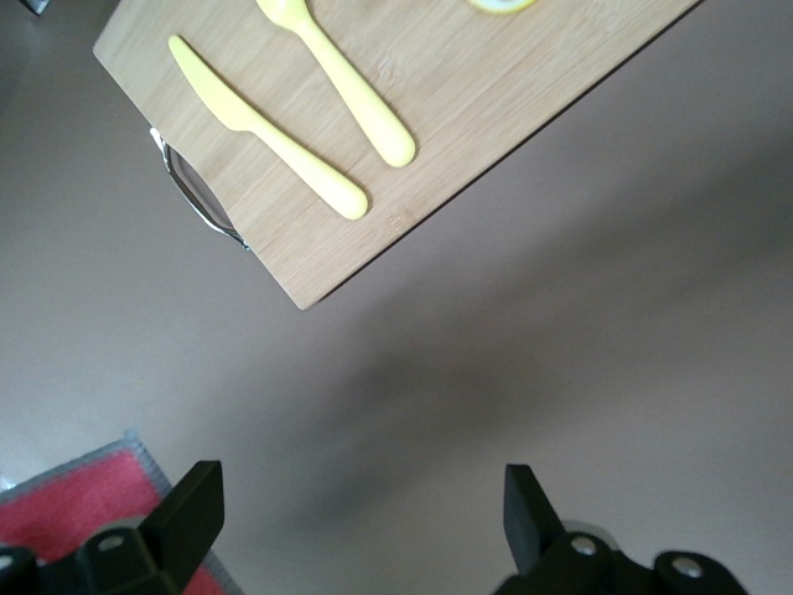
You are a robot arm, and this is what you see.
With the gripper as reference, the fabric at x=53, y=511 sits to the left.
